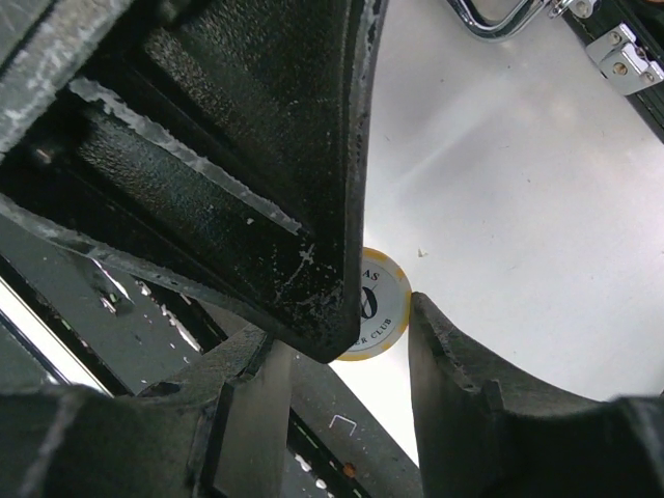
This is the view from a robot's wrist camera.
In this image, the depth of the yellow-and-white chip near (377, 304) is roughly 5.7 in.
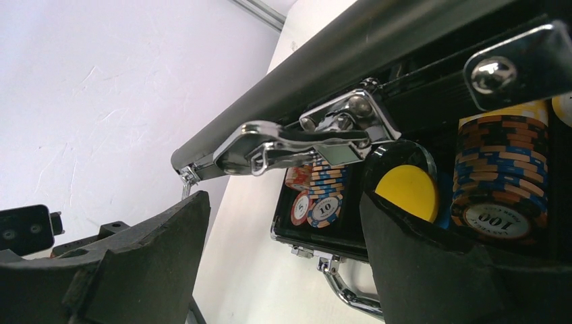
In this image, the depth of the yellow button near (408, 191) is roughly 7.4 in.
